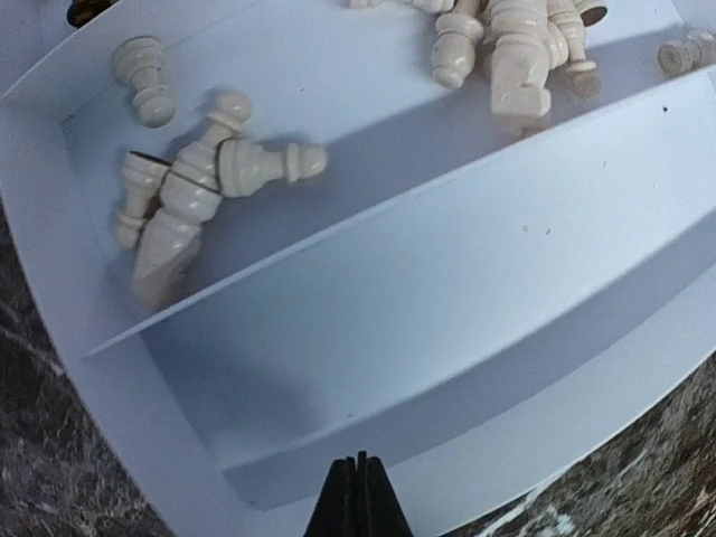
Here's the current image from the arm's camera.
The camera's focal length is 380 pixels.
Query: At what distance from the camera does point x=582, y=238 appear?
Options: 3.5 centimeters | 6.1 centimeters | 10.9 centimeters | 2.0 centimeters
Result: 10.9 centimeters
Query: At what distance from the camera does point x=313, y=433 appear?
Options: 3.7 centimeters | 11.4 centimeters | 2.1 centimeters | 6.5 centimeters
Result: 11.4 centimeters
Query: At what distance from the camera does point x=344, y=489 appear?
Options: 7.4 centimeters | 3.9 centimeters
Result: 7.4 centimeters
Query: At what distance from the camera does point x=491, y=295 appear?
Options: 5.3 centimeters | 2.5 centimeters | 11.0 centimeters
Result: 11.0 centimeters
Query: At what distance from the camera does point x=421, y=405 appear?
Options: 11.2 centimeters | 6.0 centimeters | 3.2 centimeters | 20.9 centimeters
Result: 11.2 centimeters
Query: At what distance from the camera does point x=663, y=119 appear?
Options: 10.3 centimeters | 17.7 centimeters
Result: 10.3 centimeters
